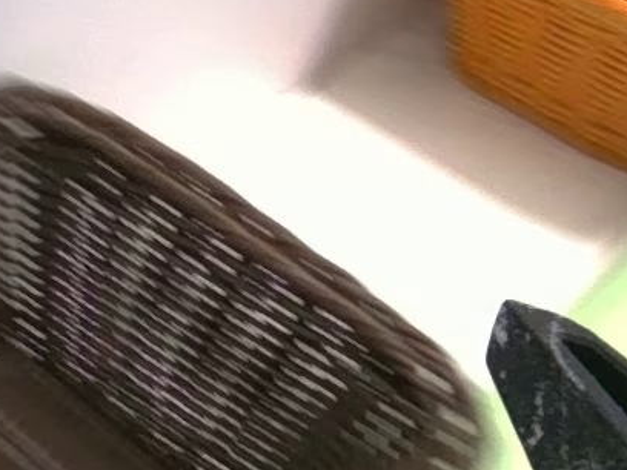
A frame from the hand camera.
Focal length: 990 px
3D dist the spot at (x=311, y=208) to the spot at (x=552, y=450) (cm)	34.8
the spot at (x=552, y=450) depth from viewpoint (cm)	11.7
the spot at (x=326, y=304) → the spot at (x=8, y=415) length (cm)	13.5
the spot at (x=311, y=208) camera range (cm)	46.2
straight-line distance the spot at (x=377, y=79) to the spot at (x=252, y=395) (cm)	25.7
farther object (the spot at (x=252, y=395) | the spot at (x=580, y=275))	spot at (x=580, y=275)
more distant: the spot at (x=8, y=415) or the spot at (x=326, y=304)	spot at (x=8, y=415)
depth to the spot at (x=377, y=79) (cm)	52.9
